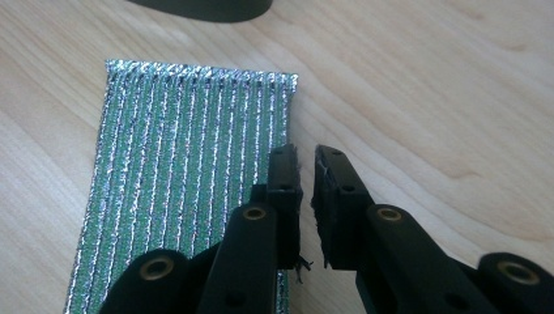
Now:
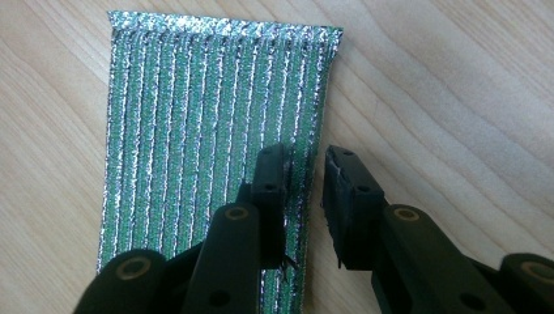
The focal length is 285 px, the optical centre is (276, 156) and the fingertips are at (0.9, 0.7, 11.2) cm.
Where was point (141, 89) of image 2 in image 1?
[134, 116]
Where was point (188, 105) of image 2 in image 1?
[178, 129]
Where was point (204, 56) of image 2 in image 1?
[192, 92]
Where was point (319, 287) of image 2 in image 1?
[296, 294]
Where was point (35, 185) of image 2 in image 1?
out of view
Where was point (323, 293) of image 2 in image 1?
[299, 300]
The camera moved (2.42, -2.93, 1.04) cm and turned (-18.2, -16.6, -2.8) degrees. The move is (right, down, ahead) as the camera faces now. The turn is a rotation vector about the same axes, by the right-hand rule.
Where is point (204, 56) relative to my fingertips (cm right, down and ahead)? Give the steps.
In image 1: (192, 92)
Lens distortion: small
Without the rotation = (192, 92) rotated by (18.2, 16.6, 2.8) degrees = (278, -12)
Shift in x = 278 − 204 = 74 px
Pixels from centre = 278 − 276 = 2 px
Depth = (focal length × move right − pixels from centre × move ahead) / shift = (285 × 2.42 − 2 × 1.04) / 74 = (689.7 − 2.08) / 74 = 687.62 / 74 = 9.3 cm
Right of the camera = (x − centre x) × depth / focal length = (204 − 276) × 9.3 / 285 = -2.3 cm
Down from the camera = (y − centre y) × depth / focal length = (56 − 156) × 9.3 / 285 = -3.3 cm
From the fingertips = (right, down, depth) − fingertips = (-2.3, -3.3, 9.3) − (0.9, 0.7, 11.2) = (-3.2, -4.0, -1.9) cm
If I closed now, would that point be between the fingertips? no
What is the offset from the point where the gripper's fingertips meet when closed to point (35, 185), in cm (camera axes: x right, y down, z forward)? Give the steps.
In image 1: out of view, so can't triangulate
Depth by eye ≈ 14.3 cm
Right of the camera = (x − centre x) × depth / focal length = (35 − 276) × 14.3 / 285 = -12.1 cm
Down from the camera = (y − centre y) × depth / focal length = (185 − 156) × 14.3 / 285 = 1.5 cm
From the fingertips = (right, down, depth) − fingertips = (-12.1, 1.5, 14.3) − (0.9, 0.7, 11.2) = (-13.0, 0.8, 3.1) cm
If I closed now, would that point be between the fingertips? no
